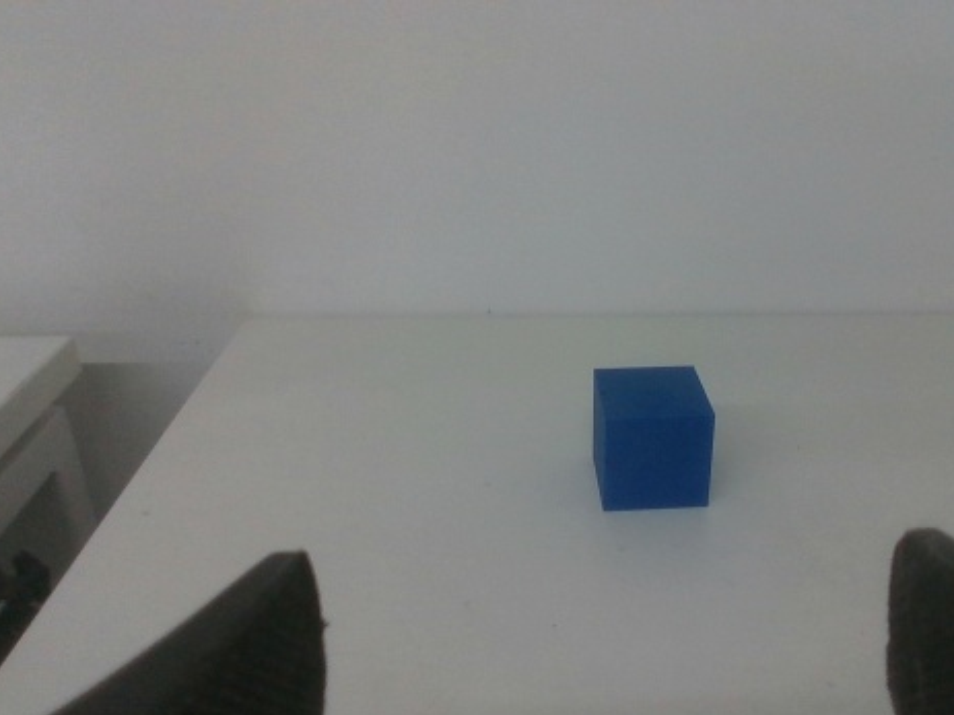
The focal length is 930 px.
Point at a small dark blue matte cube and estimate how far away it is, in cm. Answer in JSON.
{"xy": [654, 419], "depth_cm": 41.0}
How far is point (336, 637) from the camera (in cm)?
36.2
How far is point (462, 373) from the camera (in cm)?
57.0
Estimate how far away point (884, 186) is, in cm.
61.2
